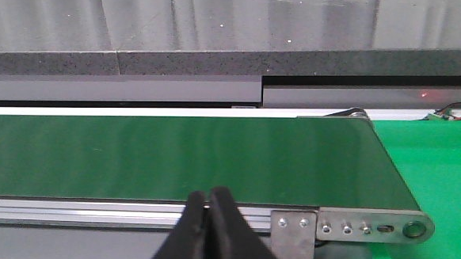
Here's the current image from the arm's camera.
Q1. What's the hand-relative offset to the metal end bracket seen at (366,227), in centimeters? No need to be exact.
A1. Right: 11 cm, down: 10 cm and forward: 13 cm.

